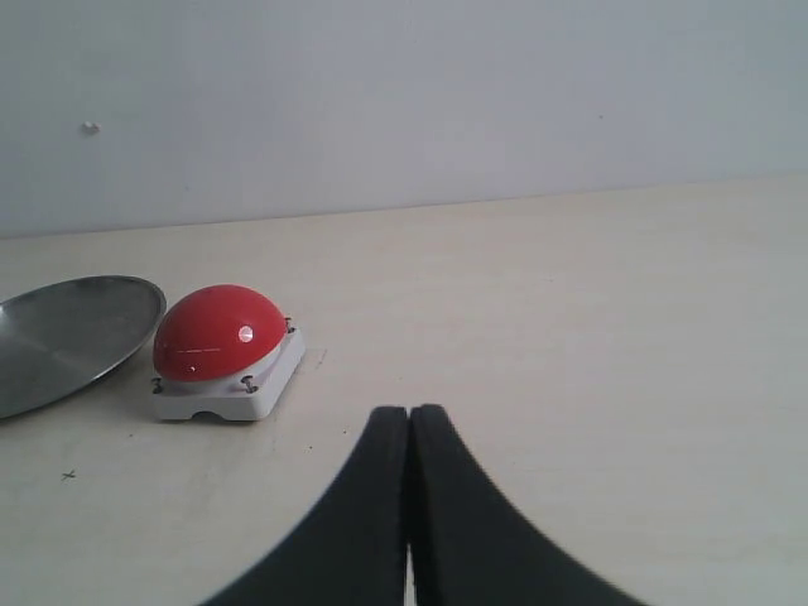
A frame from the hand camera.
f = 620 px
Which way, left or right, should the plate at pixel (63, 333) be pushed, as seen from the camera, to bring it to the middle of the picture?
(A) left
(B) right
=> B
From the camera's own point of view, is the red button at pixel (217, 331) toward its right or left?
(A) left
(B) right
=> A
If the image is split into two equal columns numbered 0 and 1 from the right, which holds the plate at pixel (63, 333), column 1 or column 0?
(A) column 0
(B) column 1
=> B
